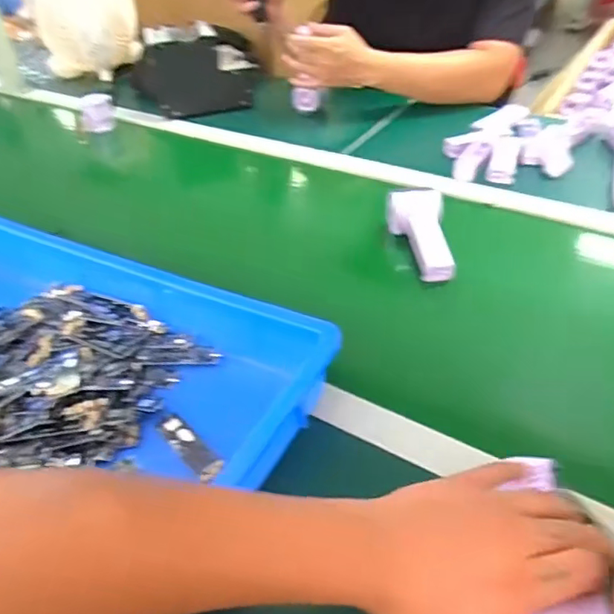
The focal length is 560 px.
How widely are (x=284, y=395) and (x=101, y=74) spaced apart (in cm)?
115.1

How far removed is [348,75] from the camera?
1010mm

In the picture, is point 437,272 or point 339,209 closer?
point 437,272

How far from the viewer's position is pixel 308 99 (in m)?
1.068

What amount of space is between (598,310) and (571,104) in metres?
0.402

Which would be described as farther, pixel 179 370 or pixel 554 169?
pixel 554 169

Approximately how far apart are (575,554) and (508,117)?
79.9cm

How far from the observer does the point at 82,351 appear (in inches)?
22.12

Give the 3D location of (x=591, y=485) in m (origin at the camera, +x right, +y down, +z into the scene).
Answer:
(0.532, 0.334, 1.042)

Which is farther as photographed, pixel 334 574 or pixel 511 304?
pixel 511 304

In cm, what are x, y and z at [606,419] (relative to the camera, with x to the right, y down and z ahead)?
(55.4, 20.8, 103.0)

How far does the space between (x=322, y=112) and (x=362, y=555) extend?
93.0 centimetres

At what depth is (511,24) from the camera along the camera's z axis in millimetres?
1052

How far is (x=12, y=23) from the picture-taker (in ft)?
4.860

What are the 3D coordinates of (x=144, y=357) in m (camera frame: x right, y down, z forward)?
(-0.166, 0.051, 0.569)

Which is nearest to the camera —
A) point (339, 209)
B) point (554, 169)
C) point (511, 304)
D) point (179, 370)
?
point (179, 370)

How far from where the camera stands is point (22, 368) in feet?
1.874

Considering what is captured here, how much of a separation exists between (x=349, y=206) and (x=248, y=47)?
404 millimetres

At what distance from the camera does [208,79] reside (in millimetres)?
1093

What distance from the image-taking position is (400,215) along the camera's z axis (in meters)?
0.709

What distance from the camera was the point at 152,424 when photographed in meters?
0.509

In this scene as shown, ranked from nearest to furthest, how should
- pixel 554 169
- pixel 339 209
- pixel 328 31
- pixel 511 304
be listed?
pixel 554 169
pixel 328 31
pixel 511 304
pixel 339 209

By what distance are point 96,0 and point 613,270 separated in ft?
4.306
